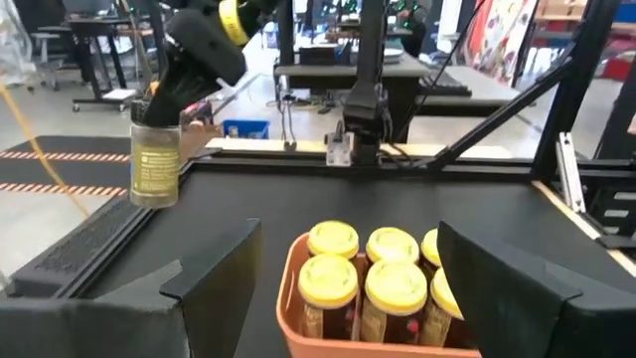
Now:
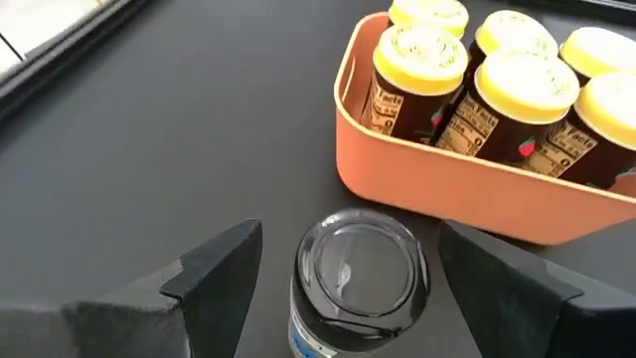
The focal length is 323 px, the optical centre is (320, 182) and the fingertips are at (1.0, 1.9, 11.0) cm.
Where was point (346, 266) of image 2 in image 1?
out of view
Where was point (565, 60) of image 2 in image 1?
[425, 255]
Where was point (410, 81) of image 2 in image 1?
[322, 301]
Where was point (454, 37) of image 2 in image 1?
[347, 260]
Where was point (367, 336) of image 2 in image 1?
out of view
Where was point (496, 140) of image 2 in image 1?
[391, 326]
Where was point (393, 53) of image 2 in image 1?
[308, 283]
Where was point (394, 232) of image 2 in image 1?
out of view
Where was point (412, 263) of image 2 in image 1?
out of view
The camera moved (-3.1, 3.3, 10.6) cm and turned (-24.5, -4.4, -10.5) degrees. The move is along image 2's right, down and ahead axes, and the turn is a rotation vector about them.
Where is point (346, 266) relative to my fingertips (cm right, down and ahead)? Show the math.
In image 1: out of view, so can't triangulate
Depth: about 10.0 cm
Right of the camera = (x - centre x) * depth / focal length = (346 - 320) * 10.0 / 323 = 0.8 cm
Down from the camera = (y - centre y) * depth / focal length = (266 - 182) * 10.0 / 323 = 2.6 cm
Offset = (right, down, depth) - fingertips = (0.8, 2.6, 10.0) - (1.0, 1.9, 11.0) = (-0.2, 0.7, -1.0) cm
Between the fingers? yes
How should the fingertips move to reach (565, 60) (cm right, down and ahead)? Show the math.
In image 1: (425, 255)
Lens distortion: small
With the camera's turn undone = (425, 255) rotated by (24.5, 4.4, 10.5) degrees = (449, 136)
Parallax in x = 449 - 565 = -116 px
Pixels from centre = 449 - 320 = 129 px
Depth = (focal length * move right - pixels from centre * move ahead) / parallax = (323 * (-3.1) - 129 * 10.6) / (-116) = (-1001.3 - 1367.4) / (-116) = -2368.7 / (-116) = 20.4 cm
Right of the camera: about 15.7 cm
Down from the camera: about -7.8 cm
Offset = (right, down, depth) - fingertips = (15.7, -7.8, 20.4) - (1.0, 1.9, 11.0) = (14.7, -9.7, 9.4) cm
Between the fingers? no
